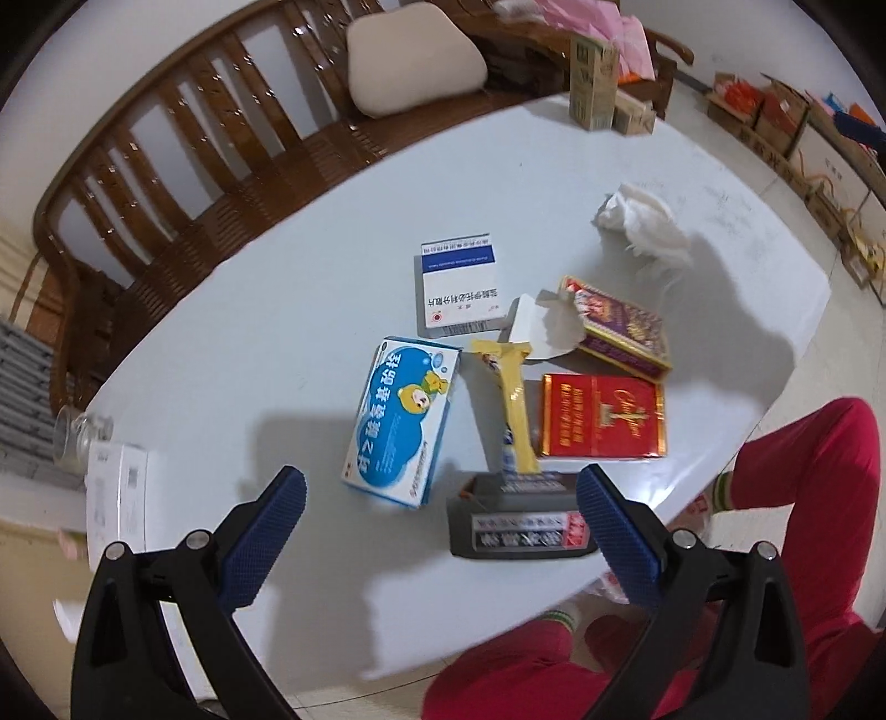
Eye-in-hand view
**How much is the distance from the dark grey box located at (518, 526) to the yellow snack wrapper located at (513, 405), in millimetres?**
Approximately 72 millimetres.

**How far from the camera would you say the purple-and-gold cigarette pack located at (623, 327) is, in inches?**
Approximately 7.9 inches.

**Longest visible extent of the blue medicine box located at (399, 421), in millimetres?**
Approximately 117 millimetres.

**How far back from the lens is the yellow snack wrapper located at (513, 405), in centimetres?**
Approximately 19.9 centimetres.

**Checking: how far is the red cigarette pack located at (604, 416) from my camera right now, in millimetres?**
Approximately 201 millimetres.

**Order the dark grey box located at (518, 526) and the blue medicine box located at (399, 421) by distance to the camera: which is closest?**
The dark grey box.

